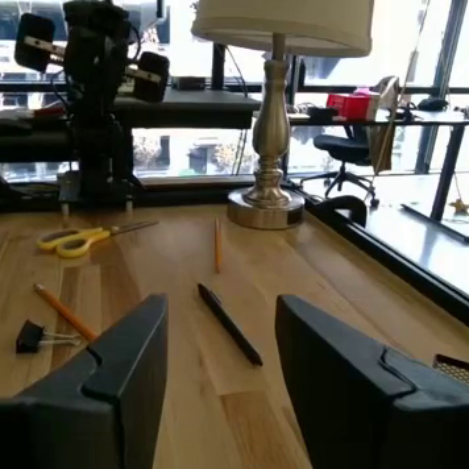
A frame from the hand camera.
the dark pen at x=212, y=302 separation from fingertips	341 millimetres
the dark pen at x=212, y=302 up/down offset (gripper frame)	164 millimetres down
